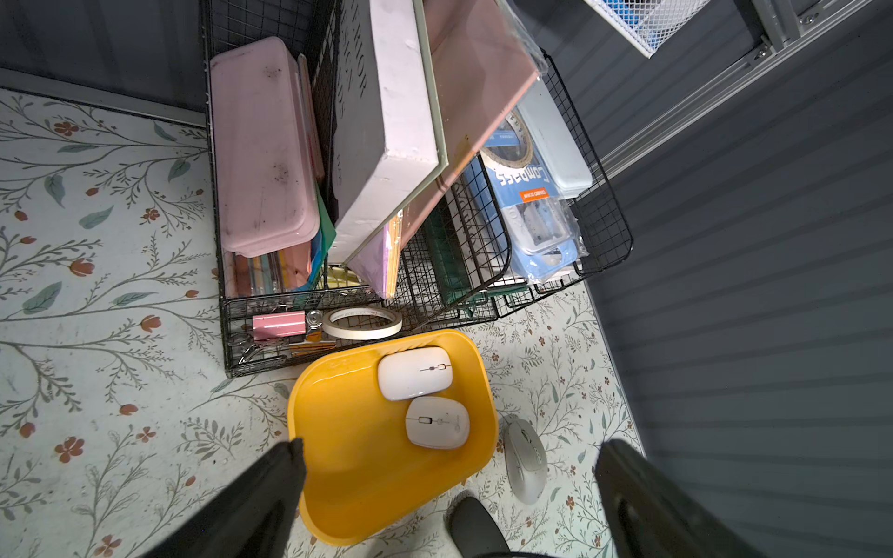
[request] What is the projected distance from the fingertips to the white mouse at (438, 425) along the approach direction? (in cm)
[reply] About 21.2 cm.
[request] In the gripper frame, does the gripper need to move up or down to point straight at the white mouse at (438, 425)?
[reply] Down.
